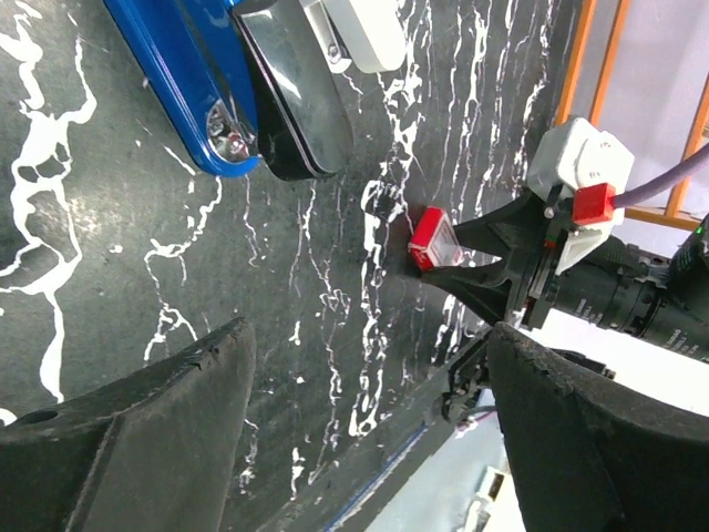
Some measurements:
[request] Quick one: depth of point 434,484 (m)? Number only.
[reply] 0.606
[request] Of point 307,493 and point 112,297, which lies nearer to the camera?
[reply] point 112,297
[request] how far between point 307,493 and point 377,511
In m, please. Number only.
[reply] 0.151
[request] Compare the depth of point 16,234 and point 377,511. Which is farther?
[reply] point 377,511
